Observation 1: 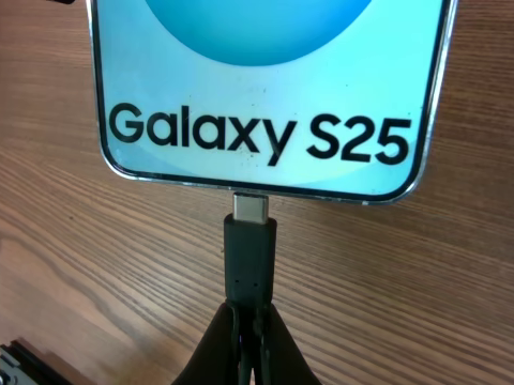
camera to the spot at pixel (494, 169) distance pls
Approx. 0.21 m
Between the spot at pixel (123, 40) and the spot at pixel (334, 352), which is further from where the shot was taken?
The spot at pixel (334, 352)
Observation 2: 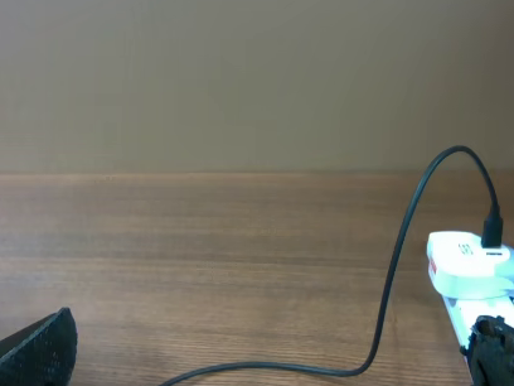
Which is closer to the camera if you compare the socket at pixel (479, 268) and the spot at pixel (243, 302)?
The socket at pixel (479, 268)
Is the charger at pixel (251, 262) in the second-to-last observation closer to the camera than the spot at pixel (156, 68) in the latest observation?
Yes
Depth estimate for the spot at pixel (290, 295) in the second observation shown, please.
Approx. 0.38 m
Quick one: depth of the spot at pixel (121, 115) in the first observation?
Approx. 0.08 m
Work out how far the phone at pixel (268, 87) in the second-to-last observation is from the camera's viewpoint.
Approx. 0.07 m
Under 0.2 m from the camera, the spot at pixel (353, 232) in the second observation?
No
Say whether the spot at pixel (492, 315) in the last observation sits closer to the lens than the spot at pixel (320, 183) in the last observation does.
Yes
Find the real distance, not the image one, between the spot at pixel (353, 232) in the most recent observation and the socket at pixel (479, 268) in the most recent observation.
Approx. 0.17 m
